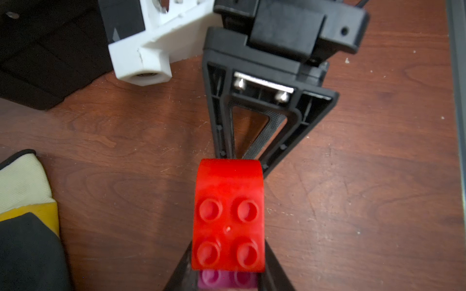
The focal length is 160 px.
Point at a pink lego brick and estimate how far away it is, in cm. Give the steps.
Position in the image: (214, 279)
Endpoints: (198, 279), (257, 279)
Span in the image = 257 - 198 = 59 px
Real span ~ 2.5 cm
Distance from the camera = focal length * real span / span in the image = 160 * 2.5 / 59 = 6.8 cm
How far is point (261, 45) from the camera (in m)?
0.079
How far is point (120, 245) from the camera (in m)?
0.173
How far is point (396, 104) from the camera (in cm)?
17.3
